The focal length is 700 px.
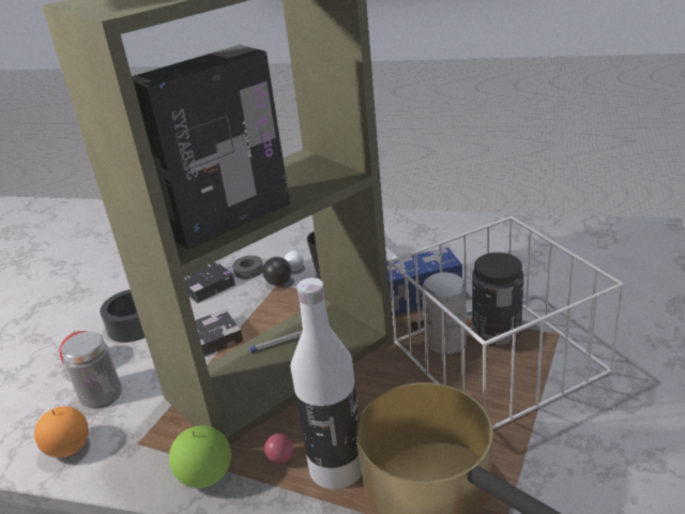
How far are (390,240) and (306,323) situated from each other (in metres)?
0.67

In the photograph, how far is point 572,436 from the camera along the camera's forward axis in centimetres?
96.2

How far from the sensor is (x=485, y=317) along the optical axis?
111.4 cm

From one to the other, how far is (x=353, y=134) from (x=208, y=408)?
1.432 ft

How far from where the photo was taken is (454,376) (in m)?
1.09

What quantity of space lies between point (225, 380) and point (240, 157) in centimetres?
39.8

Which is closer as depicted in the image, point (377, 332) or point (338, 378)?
point (338, 378)

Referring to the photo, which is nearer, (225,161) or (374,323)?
(225,161)

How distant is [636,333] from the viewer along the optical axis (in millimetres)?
1132

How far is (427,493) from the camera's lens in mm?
810

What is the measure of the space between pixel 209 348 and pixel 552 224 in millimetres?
749

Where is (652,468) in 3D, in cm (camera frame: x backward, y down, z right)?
(-90.3, 27.4, 40.1)

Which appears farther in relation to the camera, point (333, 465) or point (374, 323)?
point (374, 323)

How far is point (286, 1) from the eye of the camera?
1.00 metres

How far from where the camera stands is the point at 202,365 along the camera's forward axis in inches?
36.45

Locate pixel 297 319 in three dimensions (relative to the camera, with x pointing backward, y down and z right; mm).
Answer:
(-1229, 110, -80)

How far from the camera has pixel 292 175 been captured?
1.04 m
